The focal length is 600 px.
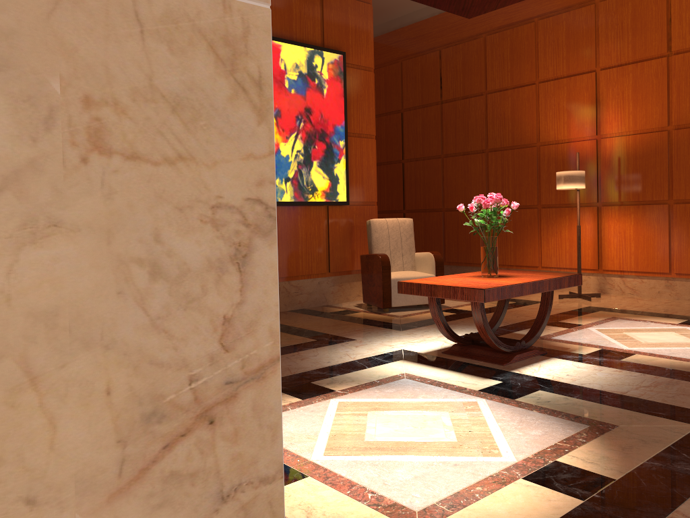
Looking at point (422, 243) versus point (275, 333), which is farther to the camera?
point (422, 243)

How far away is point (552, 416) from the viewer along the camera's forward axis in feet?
9.40

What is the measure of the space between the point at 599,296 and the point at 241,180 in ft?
22.8

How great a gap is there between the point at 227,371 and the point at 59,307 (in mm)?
172

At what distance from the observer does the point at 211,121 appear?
1.89 feet

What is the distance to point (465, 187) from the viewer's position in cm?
862

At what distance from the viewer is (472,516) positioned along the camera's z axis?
6.32 ft

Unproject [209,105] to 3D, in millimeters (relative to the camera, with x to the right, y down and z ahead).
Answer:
(-131, -124, 574)

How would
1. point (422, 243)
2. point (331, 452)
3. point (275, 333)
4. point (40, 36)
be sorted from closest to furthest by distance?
point (40, 36) → point (275, 333) → point (331, 452) → point (422, 243)

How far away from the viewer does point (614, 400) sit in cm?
309

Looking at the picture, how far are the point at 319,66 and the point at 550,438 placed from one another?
4.96 metres

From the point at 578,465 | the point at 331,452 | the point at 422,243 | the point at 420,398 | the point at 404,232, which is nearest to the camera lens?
the point at 578,465

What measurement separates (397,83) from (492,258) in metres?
5.99

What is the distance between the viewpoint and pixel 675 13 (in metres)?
6.41

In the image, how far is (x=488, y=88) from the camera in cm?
826

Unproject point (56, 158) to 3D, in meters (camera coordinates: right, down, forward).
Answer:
(-0.23, -0.06, 0.49)

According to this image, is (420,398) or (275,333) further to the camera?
(420,398)

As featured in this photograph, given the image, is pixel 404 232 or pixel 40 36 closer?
pixel 40 36

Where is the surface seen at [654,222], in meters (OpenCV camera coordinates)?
(3.45, -0.14, 6.65)

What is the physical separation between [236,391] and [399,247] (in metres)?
6.08

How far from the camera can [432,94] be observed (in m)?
9.02

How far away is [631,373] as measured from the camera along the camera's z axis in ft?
11.8

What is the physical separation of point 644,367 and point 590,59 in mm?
4628
